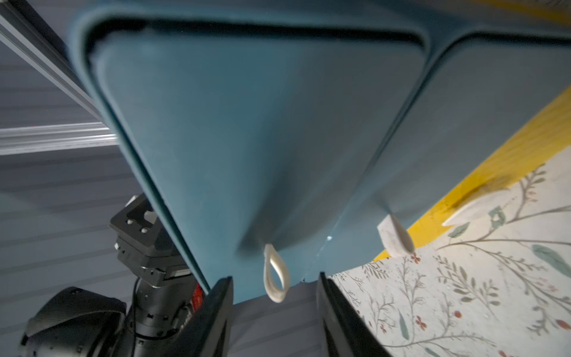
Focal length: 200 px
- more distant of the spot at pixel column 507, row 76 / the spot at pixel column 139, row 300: The spot at pixel column 139, row 300
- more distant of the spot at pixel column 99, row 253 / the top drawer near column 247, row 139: The spot at pixel column 99, row 253
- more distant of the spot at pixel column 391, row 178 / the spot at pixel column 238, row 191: The spot at pixel column 391, row 178
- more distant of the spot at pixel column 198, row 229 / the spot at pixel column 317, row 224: The spot at pixel column 317, row 224
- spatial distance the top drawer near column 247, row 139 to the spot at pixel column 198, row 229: 43 millimeters
